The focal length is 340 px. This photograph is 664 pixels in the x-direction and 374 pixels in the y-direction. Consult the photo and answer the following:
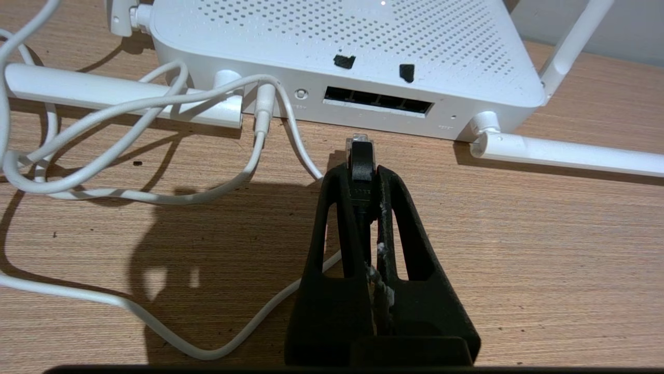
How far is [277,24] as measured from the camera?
159 mm

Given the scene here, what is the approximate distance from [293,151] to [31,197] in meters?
0.109

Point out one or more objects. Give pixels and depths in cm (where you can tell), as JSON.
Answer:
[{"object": "ethernet cable", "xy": [359, 156]}, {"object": "router", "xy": [363, 46], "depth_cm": 16.5}]

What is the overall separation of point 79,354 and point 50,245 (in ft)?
0.140

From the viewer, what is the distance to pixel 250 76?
14.3cm

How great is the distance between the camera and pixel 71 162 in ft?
0.465

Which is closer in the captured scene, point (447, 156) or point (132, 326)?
point (132, 326)

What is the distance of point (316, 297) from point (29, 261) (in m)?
0.117

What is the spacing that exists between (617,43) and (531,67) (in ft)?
0.780

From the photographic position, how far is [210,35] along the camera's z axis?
0.147 metres

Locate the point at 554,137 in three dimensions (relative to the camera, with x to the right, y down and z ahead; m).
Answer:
(0.153, -0.038, 0.230)

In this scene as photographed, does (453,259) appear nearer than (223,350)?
No

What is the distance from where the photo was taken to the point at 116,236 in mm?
132

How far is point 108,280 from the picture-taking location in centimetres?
12.4

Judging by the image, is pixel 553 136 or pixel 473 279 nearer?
pixel 473 279

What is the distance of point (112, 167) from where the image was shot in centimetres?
14.4

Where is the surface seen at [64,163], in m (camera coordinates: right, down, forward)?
(-0.113, -0.012, 0.141)

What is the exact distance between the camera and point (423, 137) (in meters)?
0.197
